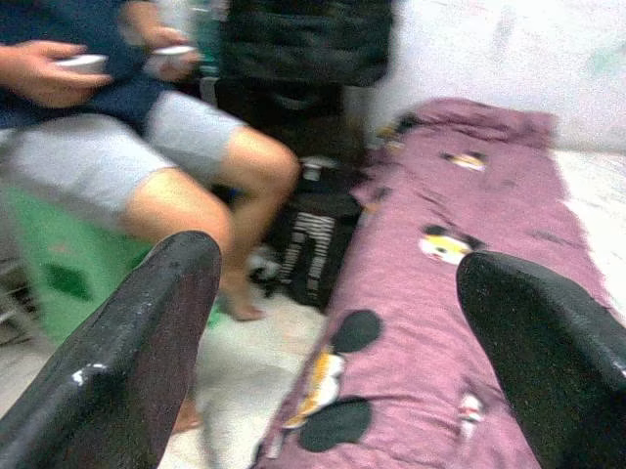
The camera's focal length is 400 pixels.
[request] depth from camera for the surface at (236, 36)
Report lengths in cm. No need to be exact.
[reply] about 102cm
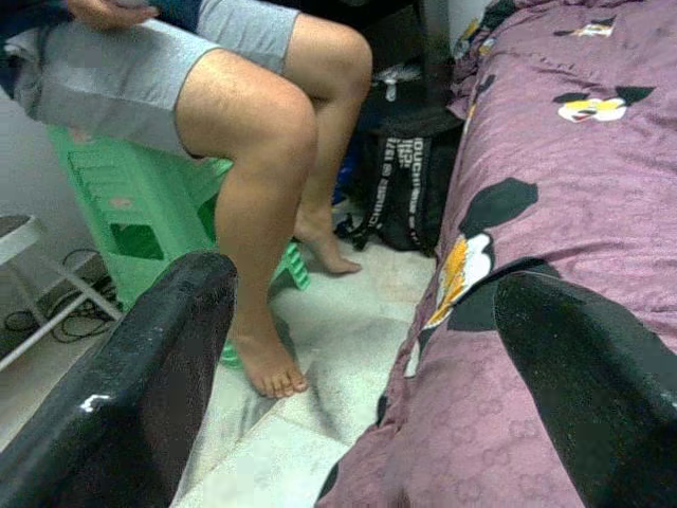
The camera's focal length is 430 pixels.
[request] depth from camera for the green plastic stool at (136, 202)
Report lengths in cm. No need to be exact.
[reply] about 77cm
